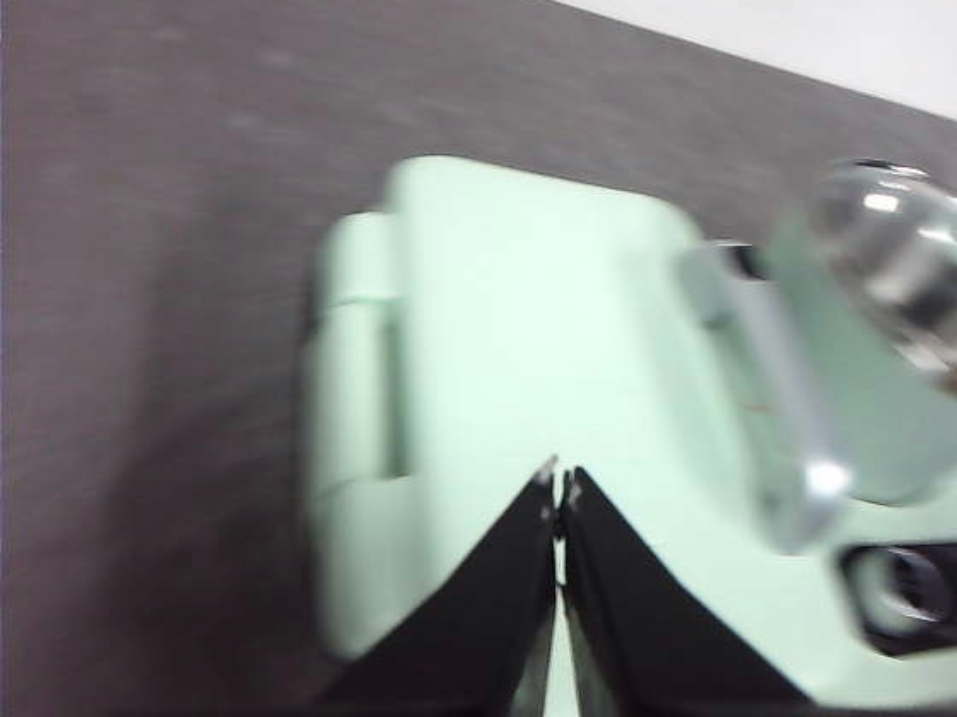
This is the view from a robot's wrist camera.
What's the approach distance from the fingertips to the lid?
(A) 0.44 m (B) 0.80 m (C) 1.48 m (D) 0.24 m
D
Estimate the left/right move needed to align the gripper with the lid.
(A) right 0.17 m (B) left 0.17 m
A
